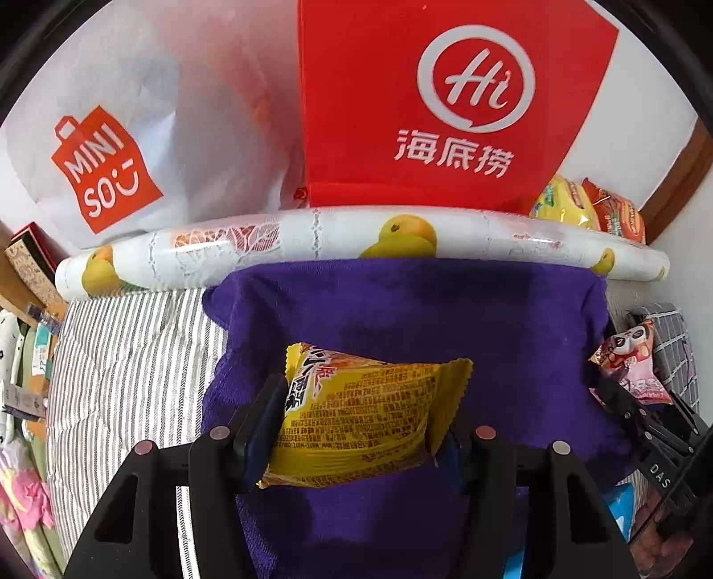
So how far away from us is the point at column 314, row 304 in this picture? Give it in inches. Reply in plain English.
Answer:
From the viewpoint of this photo, the point at column 314, row 304 is 7.4 in away.
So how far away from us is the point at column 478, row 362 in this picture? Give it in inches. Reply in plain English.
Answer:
From the viewpoint of this photo, the point at column 478, row 362 is 7.4 in away.
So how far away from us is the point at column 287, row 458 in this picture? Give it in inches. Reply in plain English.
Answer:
From the viewpoint of this photo, the point at column 287, row 458 is 3.0 in away.
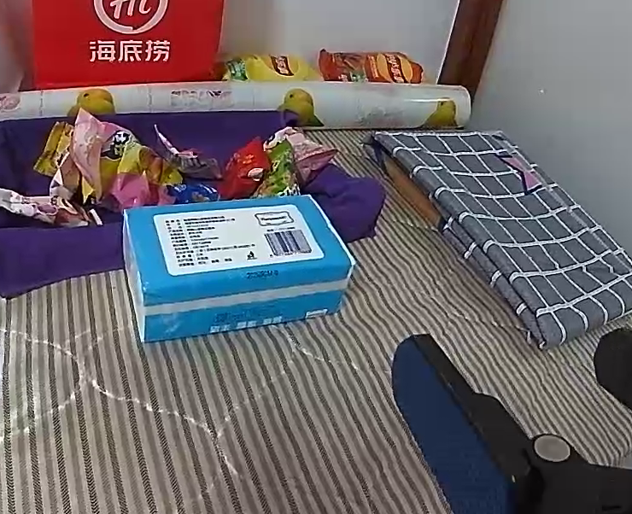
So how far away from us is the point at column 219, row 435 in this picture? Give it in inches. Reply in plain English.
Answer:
From the viewpoint of this photo, the point at column 219, row 435 is 12.5 in away.
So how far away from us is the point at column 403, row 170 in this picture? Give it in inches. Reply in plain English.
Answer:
From the viewpoint of this photo, the point at column 403, row 170 is 23.7 in away.
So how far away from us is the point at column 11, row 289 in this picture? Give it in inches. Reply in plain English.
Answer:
From the viewpoint of this photo, the point at column 11, row 289 is 13.7 in away.
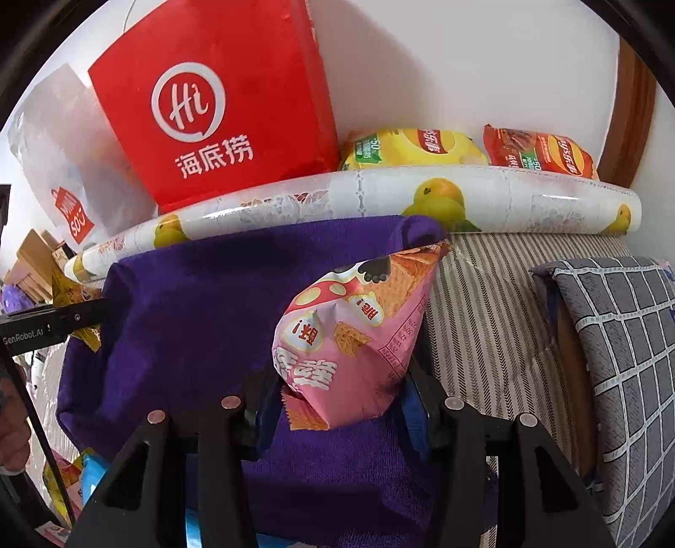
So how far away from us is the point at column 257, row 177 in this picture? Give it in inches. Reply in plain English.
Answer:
From the viewpoint of this photo, the point at column 257, row 177 is 9.0 in away.
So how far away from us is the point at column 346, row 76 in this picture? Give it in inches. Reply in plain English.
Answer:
From the viewpoint of this photo, the point at column 346, row 76 is 9.1 in away.
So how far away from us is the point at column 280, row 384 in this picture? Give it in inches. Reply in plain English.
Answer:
From the viewpoint of this photo, the point at column 280, row 384 is 3.6 in away.
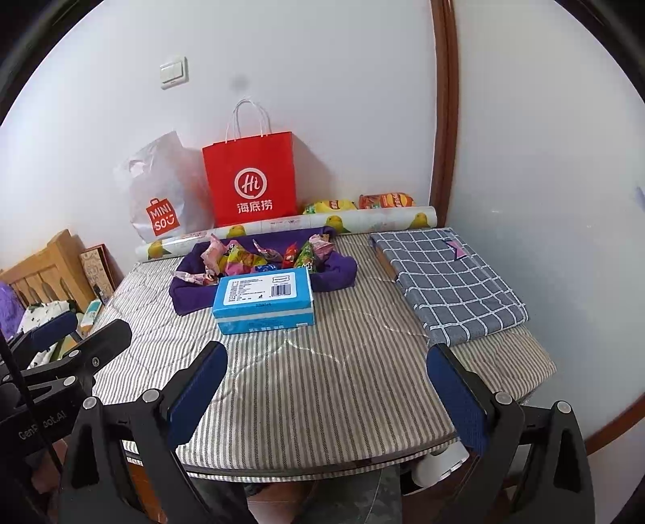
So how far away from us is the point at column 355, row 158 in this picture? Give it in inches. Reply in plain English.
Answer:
From the viewpoint of this photo, the point at column 355, row 158 is 27.3 in away.
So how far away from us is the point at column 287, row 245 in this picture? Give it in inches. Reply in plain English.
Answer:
From the viewpoint of this photo, the point at column 287, row 245 is 23.7 in away.
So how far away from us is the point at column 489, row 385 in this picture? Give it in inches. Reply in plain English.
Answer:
From the viewpoint of this photo, the point at column 489, row 385 is 10.8 in away.
